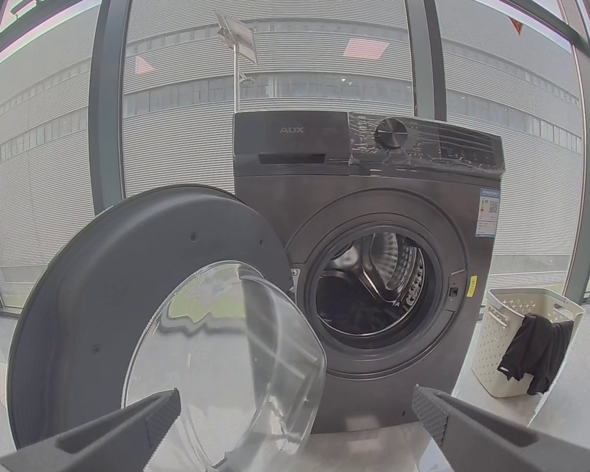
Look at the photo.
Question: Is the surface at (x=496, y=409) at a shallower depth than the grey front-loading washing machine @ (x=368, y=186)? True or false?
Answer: false

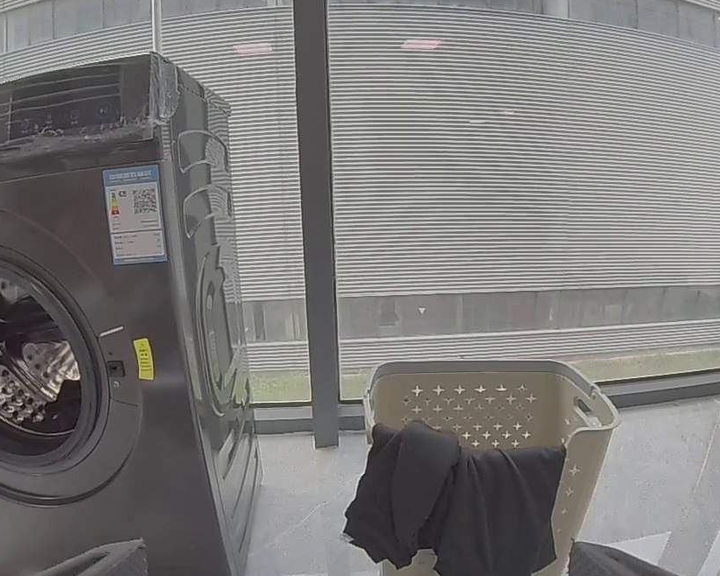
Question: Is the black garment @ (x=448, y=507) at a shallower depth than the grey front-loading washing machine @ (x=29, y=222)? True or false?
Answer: false

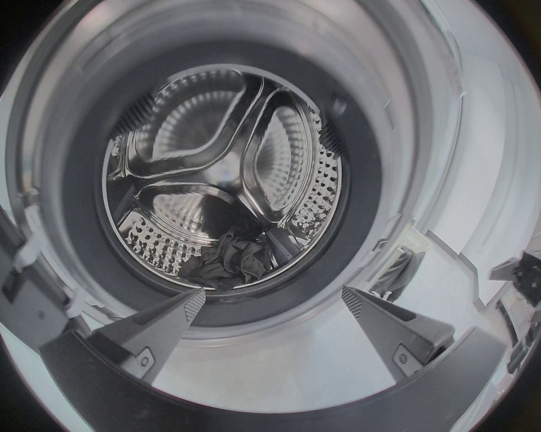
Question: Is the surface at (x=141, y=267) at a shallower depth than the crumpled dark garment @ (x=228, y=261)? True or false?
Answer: true

